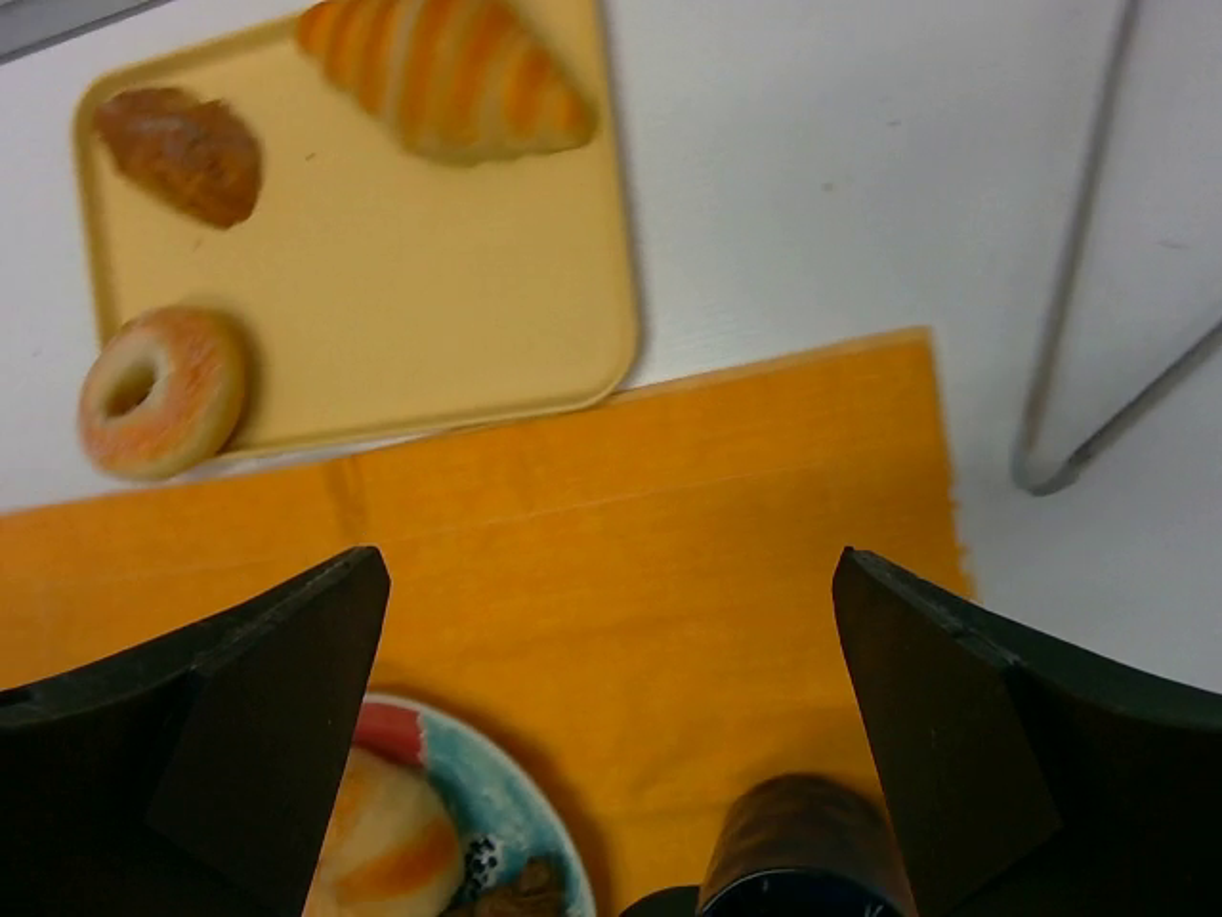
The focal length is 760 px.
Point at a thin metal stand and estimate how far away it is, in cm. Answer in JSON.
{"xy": [1066, 287], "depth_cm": 30.8}
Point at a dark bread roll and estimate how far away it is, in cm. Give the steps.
Pixel: (182, 153)
Edge pixels: (107, 99), (258, 192)
Size in the image = √((258 - 107)² + (192 - 99)²) = 177 px
Real size ≈ 9.3 cm
Depth = focal length × real size / size in the image = 760 × 9.3 / 177 = 39.9 cm
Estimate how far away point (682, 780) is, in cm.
35.6
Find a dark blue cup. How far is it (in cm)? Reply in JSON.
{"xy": [802, 851], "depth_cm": 26.7}
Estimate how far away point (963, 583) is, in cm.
32.3
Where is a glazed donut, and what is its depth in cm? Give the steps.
Pixel: (163, 388)
Edge pixels: (164, 308), (164, 478)
Size in the image = 478 - 308 = 170 px
Real size ≈ 8.7 cm
Depth = focal length × real size / size in the image = 760 × 8.7 / 170 = 38.9 cm
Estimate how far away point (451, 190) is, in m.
0.372
